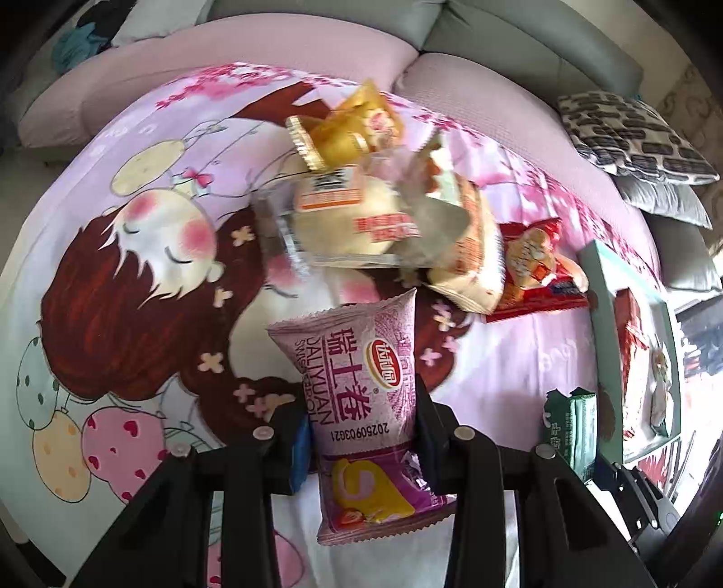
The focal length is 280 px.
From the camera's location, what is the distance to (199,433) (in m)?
0.112

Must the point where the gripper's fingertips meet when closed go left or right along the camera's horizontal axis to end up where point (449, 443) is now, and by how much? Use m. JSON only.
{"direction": "right", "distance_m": 0.028}

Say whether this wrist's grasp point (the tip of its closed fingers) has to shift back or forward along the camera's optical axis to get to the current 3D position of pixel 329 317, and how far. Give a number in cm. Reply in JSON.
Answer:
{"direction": "back", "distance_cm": 2.8}

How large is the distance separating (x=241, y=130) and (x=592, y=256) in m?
0.354

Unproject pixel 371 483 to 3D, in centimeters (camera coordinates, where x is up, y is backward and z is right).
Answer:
(-5.8, -8.2, 0.4)

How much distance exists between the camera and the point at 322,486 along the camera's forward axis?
0.086 m

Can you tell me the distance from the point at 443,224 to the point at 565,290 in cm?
10.2

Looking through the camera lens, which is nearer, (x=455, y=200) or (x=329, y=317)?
(x=329, y=317)

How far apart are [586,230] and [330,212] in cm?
35.2

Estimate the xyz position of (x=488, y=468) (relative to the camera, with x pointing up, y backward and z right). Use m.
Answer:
(-0.043, -0.061, 0.035)

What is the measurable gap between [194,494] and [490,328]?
18.3cm

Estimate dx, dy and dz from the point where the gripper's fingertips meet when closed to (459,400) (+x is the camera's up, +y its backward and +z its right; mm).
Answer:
(-18, -20, 59)

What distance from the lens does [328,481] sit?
0.278ft

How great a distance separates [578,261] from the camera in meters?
0.233

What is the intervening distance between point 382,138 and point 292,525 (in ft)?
0.762

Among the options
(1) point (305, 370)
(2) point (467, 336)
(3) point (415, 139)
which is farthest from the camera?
(3) point (415, 139)

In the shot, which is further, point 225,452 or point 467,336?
point 467,336

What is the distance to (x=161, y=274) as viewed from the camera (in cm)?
13.2

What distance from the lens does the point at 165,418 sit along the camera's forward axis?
109 millimetres

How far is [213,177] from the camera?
0.156 meters

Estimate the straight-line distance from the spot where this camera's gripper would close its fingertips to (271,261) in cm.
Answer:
8.6

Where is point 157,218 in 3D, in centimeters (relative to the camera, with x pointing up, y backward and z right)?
(6.0, -13.7, -13.2)

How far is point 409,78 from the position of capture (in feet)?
1.196

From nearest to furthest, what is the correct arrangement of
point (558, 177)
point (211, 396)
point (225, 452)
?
point (225, 452), point (211, 396), point (558, 177)

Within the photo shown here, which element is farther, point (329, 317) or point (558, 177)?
point (558, 177)

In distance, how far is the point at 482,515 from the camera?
0.046m
